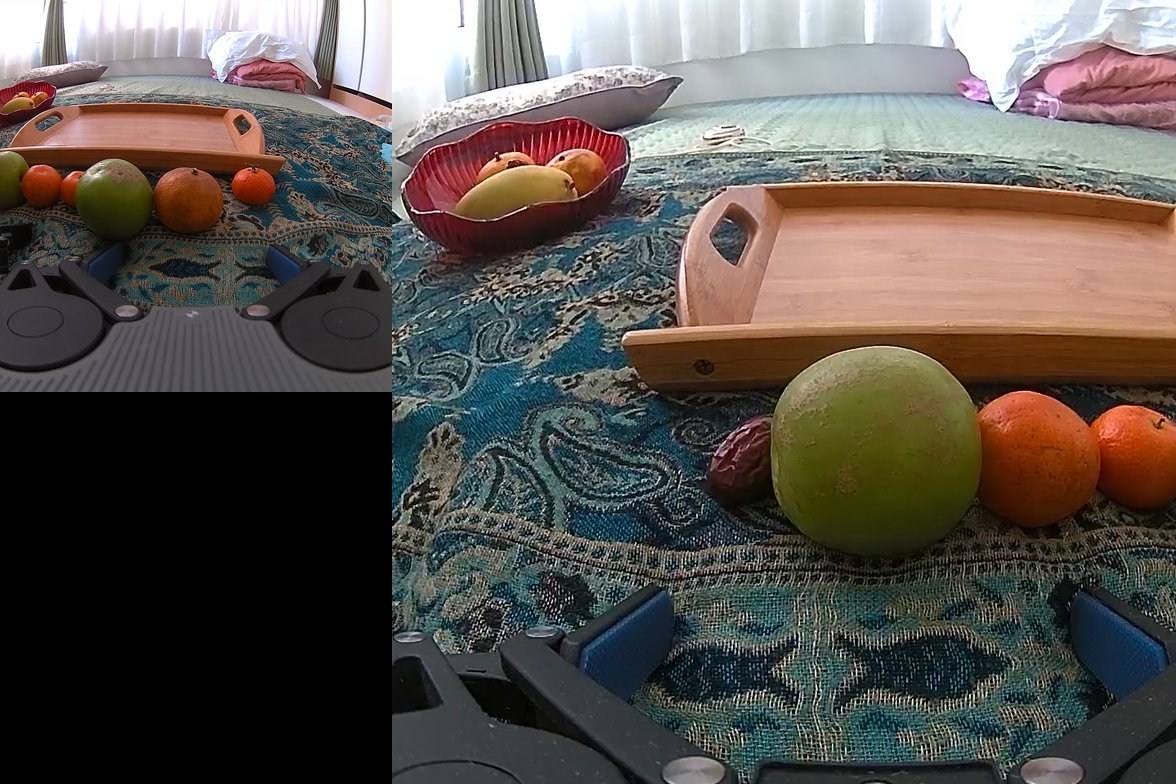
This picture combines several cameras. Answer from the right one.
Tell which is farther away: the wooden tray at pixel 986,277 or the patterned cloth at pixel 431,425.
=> The wooden tray
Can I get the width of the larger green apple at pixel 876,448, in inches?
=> 2.1in
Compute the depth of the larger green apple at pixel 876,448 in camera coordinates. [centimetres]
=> 14.2cm
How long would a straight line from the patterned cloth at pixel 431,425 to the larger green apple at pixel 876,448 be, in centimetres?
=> 18.7cm
